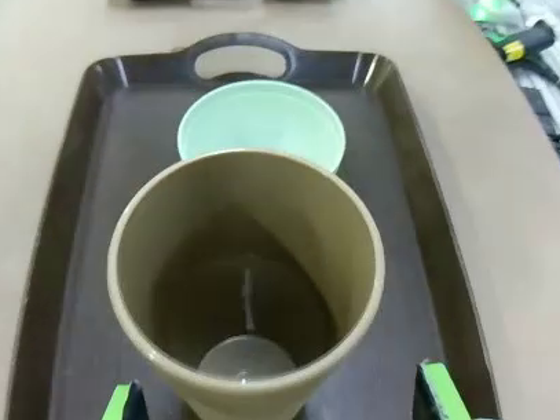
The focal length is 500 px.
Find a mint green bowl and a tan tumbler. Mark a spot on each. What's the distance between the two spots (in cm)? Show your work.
Mint green bowl: at (275, 116), depth: about 36.8 cm
Tan tumbler: at (248, 254), depth: about 23.6 cm
Offset in the image plane: about 9.3 cm
Depth offset = 36.8 - 23.6 = 13.2 cm
Straight-line distance = sqrt(offset in the image plane^2 + depth offset^2) = sqrt(9.3^2 + 13.2^2) = 16.1 cm
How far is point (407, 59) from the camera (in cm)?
49.1
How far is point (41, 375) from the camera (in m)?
0.278
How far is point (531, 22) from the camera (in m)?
0.796
